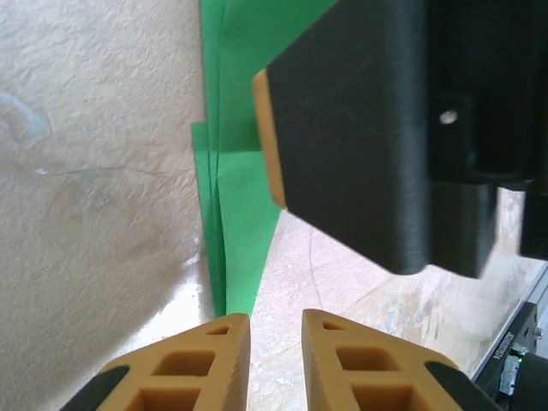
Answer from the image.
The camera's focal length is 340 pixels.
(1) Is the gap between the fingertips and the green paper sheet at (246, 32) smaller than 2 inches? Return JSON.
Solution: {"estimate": false}
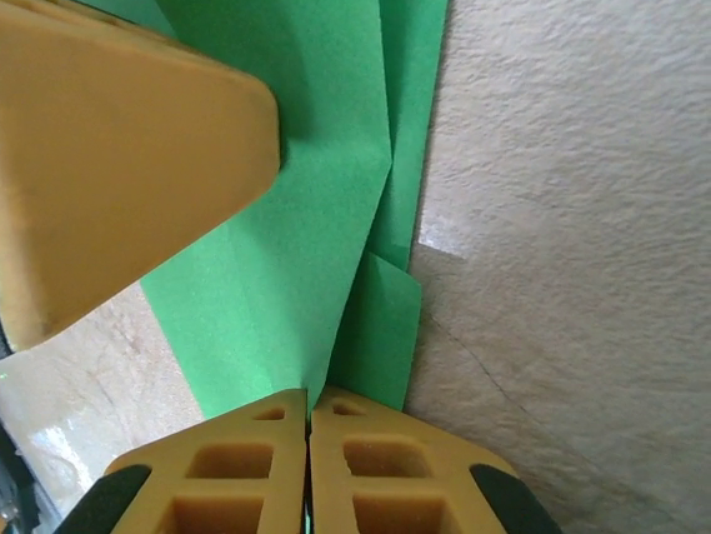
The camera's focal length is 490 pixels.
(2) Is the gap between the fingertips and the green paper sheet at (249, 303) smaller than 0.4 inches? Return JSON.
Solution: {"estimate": false}
